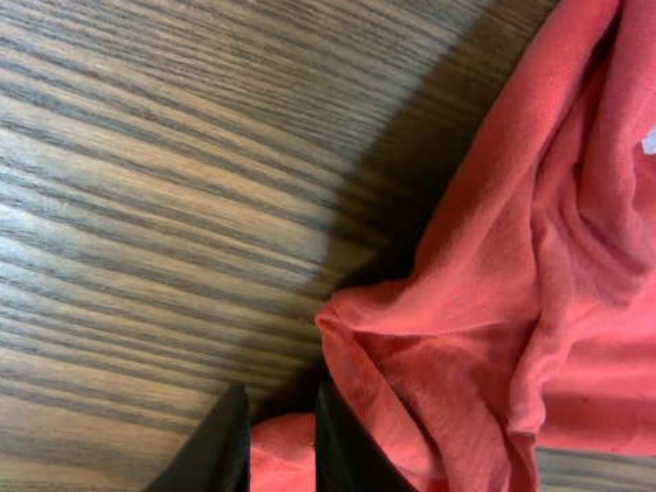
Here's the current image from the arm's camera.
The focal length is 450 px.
What side-to-side motion aligns the claw with the red T-shirt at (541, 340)? Roughly is fine.
Answer: Right: 87 mm.
Teleop check — nudging the hand 100 mm forward, would it still be short of the red T-shirt?
Answer: No.
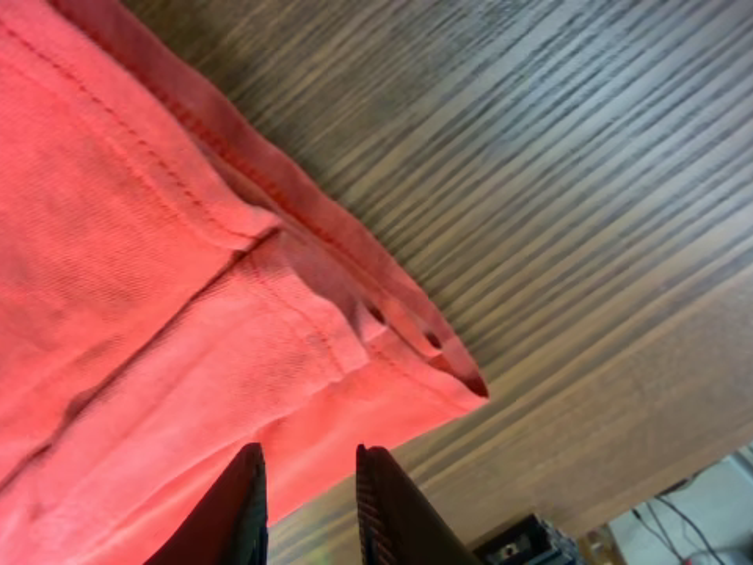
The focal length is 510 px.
What side-to-side motion aligns the claw with the red fabric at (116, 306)? Roughly is fine.
Answer: Left: 59 mm.
Teleop check — nudging the hand 40 mm forward, would it still be short of the red fabric?
Answer: Yes.
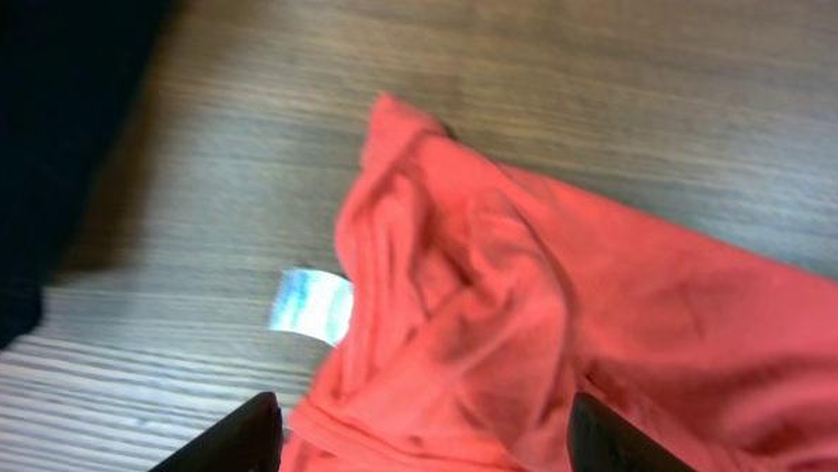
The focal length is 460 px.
What side-to-side motion aligns the claw with the dark garment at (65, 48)? Roughly is fine.
Answer: Left: 139 mm.
Teleop check — nudging the hand 200 mm forward, would it still be short of the dark garment?
Answer: No.
